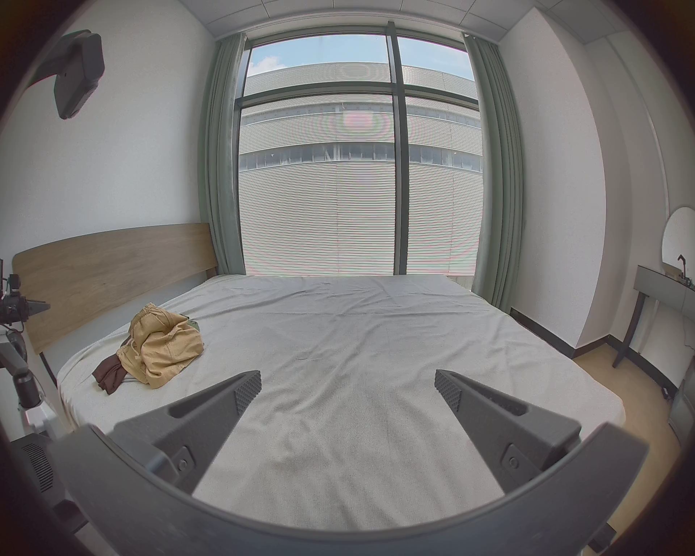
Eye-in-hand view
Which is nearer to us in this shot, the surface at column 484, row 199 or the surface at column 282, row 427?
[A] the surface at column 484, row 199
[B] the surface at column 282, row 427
[B] the surface at column 282, row 427
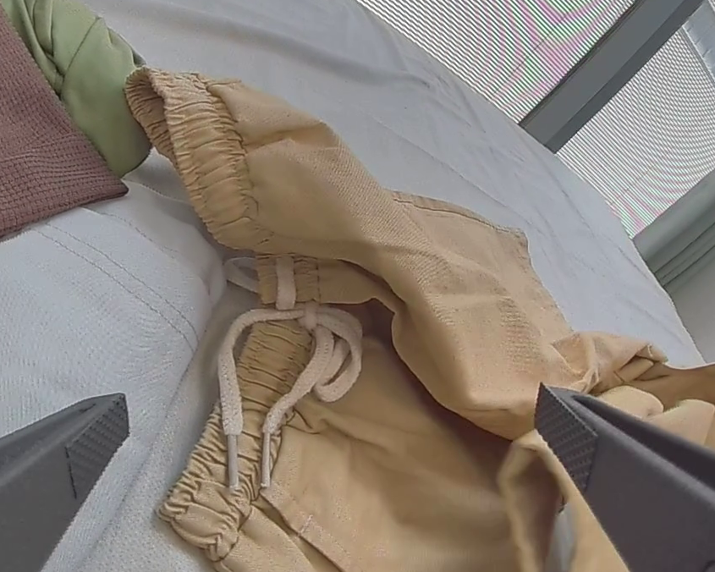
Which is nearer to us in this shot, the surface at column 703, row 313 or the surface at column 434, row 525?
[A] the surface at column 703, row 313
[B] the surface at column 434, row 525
[B] the surface at column 434, row 525
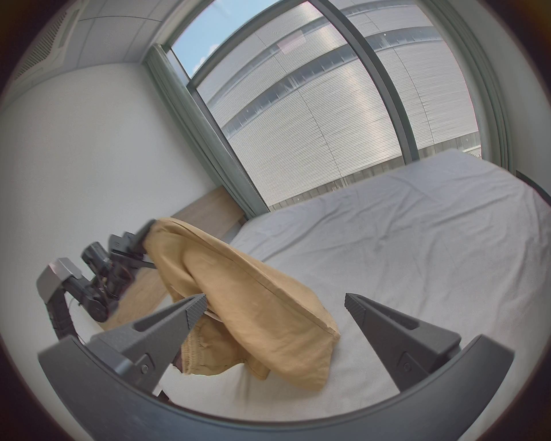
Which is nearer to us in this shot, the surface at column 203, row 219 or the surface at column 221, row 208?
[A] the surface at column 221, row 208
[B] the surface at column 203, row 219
[B] the surface at column 203, row 219
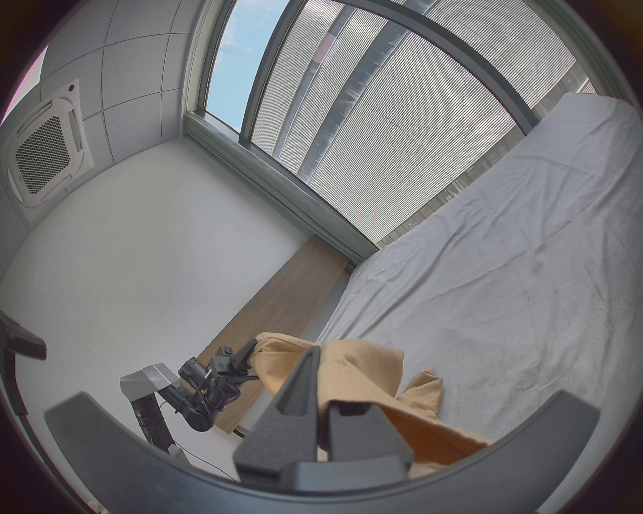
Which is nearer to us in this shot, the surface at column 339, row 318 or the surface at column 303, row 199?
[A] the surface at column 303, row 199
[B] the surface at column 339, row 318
[B] the surface at column 339, row 318
